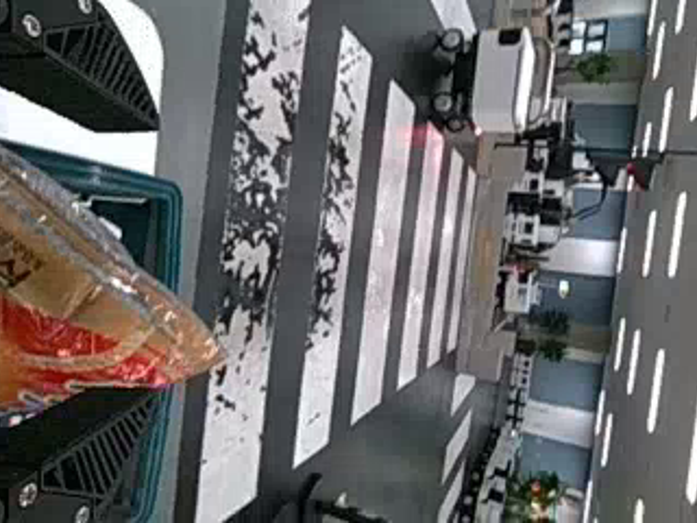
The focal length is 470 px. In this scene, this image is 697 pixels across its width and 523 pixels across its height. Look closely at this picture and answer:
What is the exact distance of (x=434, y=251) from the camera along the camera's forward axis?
178.46 inches

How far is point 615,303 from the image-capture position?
12.230 metres

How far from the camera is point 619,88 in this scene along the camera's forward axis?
12515 millimetres

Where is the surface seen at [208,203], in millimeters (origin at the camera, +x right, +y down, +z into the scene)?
(-480, -197, 1593)

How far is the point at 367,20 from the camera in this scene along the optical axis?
257.0 centimetres

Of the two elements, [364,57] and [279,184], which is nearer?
[279,184]

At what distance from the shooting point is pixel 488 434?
11.695m

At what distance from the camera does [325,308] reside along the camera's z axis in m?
2.524

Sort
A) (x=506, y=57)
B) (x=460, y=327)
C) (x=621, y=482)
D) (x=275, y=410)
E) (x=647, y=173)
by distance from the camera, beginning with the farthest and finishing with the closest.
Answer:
(x=621, y=482) > (x=460, y=327) > (x=647, y=173) > (x=506, y=57) > (x=275, y=410)

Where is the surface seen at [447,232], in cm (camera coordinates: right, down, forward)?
(100.7, -30.1, 487.3)

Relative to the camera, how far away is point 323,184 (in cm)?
234.2

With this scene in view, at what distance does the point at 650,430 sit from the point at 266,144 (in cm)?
770.8

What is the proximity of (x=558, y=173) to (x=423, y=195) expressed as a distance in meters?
6.177

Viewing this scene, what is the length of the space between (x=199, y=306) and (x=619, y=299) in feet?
41.099

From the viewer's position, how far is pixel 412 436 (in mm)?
4647

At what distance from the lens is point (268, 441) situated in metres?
2.155

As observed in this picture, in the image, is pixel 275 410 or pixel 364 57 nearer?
pixel 275 410

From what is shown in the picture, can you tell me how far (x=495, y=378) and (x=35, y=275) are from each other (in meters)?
6.583

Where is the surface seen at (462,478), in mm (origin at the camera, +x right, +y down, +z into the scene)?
(2000, 3814, 8357)

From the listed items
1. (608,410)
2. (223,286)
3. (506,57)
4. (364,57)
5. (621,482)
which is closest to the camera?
(223,286)

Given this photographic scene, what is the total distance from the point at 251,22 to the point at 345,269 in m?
1.400

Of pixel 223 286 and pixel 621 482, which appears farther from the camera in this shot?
pixel 621 482

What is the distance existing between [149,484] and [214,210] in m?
1.438
